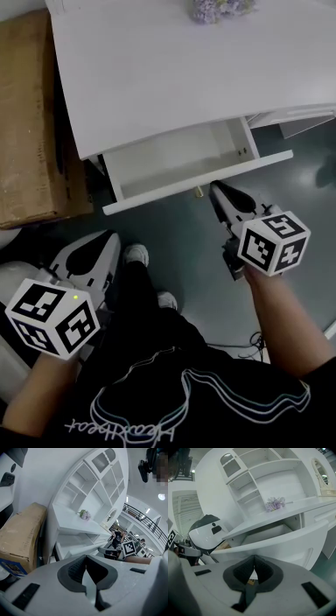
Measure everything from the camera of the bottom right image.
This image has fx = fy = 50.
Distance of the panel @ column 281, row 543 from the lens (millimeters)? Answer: 92 millimeters.
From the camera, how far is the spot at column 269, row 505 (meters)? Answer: 0.324 meters.
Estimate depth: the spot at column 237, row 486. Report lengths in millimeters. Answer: 529 millimeters.
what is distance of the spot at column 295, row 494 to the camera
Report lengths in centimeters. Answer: 43.2 centimeters.
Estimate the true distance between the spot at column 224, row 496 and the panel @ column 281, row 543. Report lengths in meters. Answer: 1.065 meters.
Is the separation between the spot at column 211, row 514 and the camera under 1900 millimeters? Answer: Yes.
